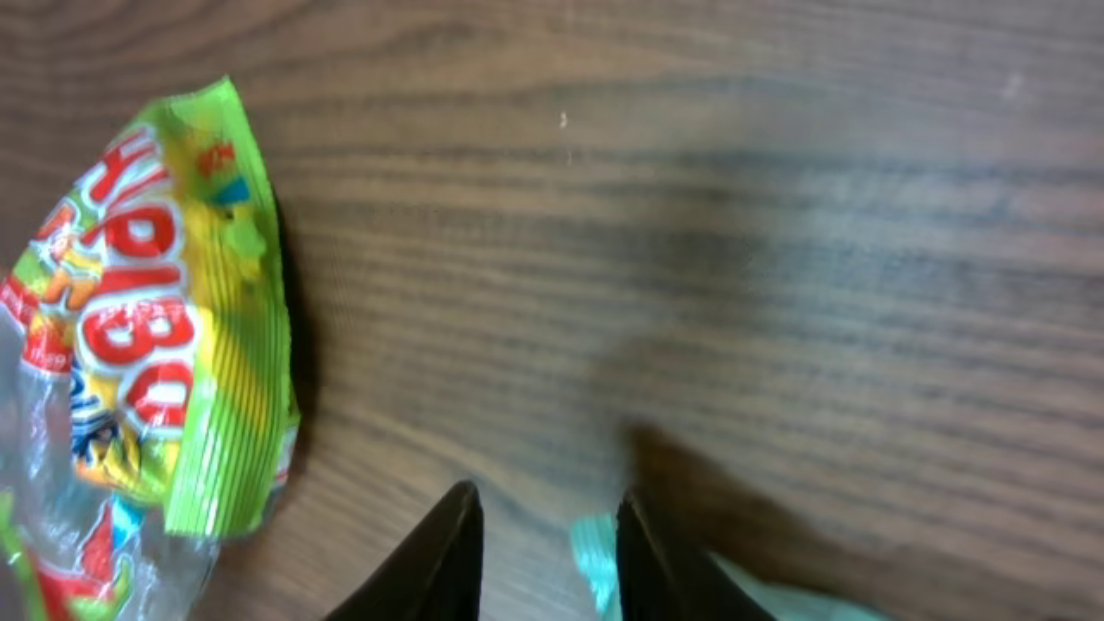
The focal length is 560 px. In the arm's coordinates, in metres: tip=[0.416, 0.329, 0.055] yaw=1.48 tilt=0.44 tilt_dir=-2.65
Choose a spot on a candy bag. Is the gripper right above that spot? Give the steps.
Candy bag: at (150, 416)
Where the gripper would land: (604, 421)
Error right in the picture ≈ -0.112 m
Error up in the picture ≈ 0.003 m
Picture right, in the arm's axes = (cos(yaw), sin(yaw)) = (cos(1.48), sin(1.48)) = (0.091, 0.996)
Picture up, in the arm's axes = (-sin(yaw), cos(yaw)) = (-0.996, 0.091)
Move = error right × picture right + error up × picture up = -0.112 × (0.091, 0.996) + 0.003 × (-0.996, 0.091) = (-0.013, -0.111) m
Goal = tip + move = (0.416, 0.329) + (-0.013, -0.111) = (0.403, 0.218) m
Length of the move = √((-0.013)² + (-0.111)²) = 0.112 m
Lined up (within 0.02 m)? 0.112 ≥ 0.02, so no
